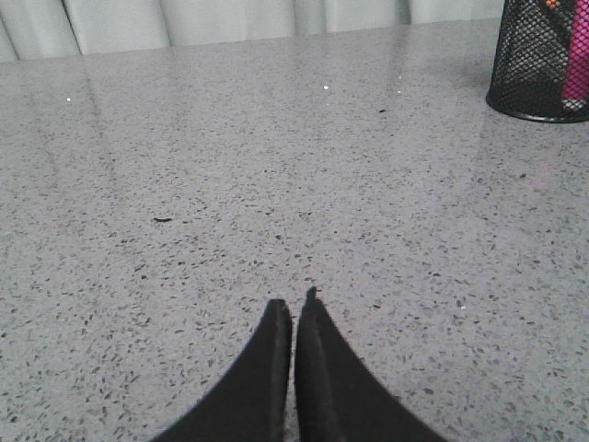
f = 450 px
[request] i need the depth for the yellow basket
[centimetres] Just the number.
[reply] No yellow basket visible.
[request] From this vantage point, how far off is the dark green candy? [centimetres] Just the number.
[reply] Dark green candy not found.
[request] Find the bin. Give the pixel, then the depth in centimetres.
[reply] [538, 64], 31.8 centimeters
